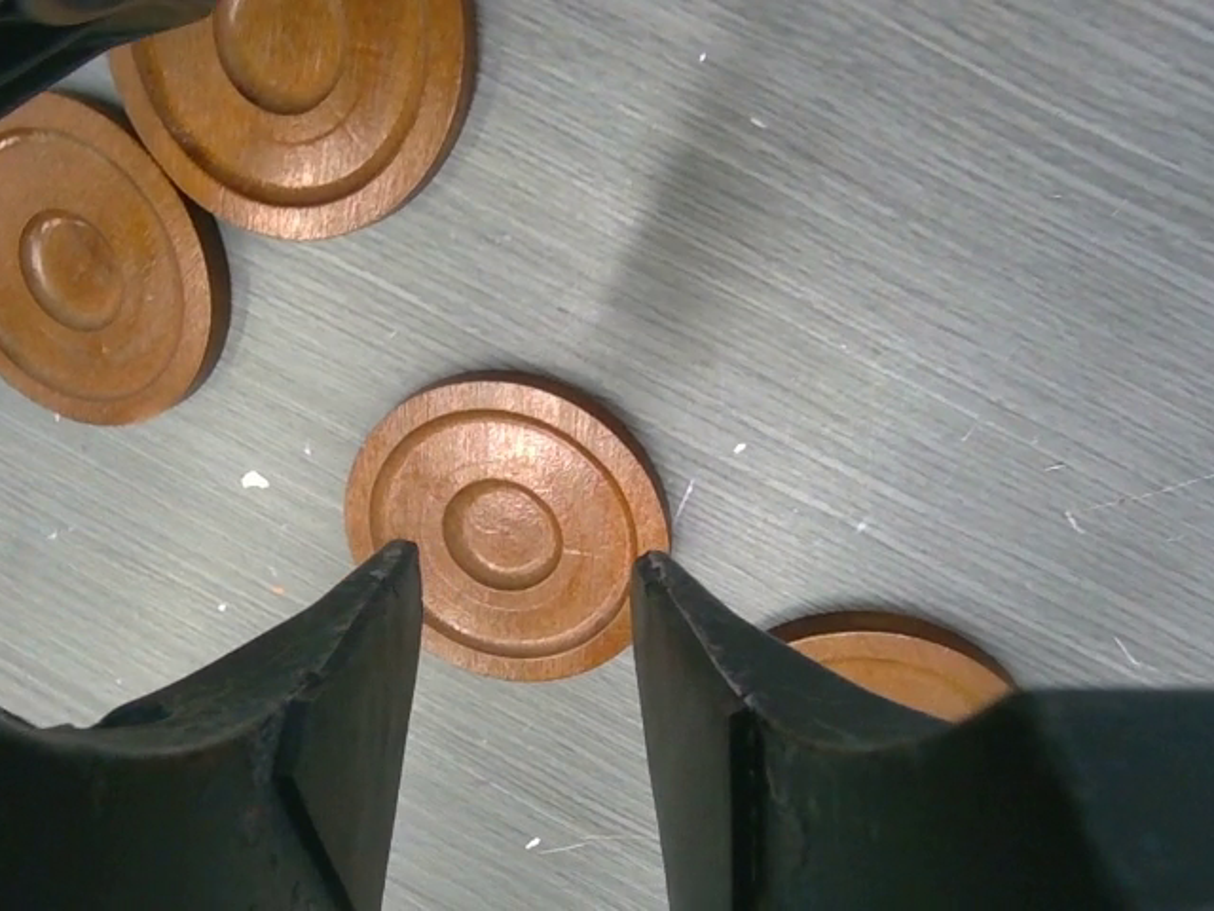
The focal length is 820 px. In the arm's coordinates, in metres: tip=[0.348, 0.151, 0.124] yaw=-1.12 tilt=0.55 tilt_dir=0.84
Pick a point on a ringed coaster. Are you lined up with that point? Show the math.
Ringed coaster: at (501, 475)
Spot straight below the gripper: (612, 397)
Gap right in the picture ≈ -0.034 m
Gap up in the picture ≈ -0.026 m
Picture right, in the arm's axes = (cos(yaw), sin(yaw)) = (cos(-1.12), sin(-1.12)) = (0.436, -0.900)
Picture up, in the arm's axes = (-sin(yaw), cos(yaw)) = (0.900, 0.436)
Move = gap right × picture right + gap up × picture up = -0.034 × (0.436, -0.900) + (-0.026) × (0.900, 0.436) = (-0.038, 0.019) m
Goal = tip + move = (0.348, 0.151) + (-0.038, 0.019) = (0.310, 0.170) m
Length of the move = √((-0.038)² + 0.019²) = 0.042 m
Lined up (within 0.02 m)? 0.042 ≥ 0.02, so no
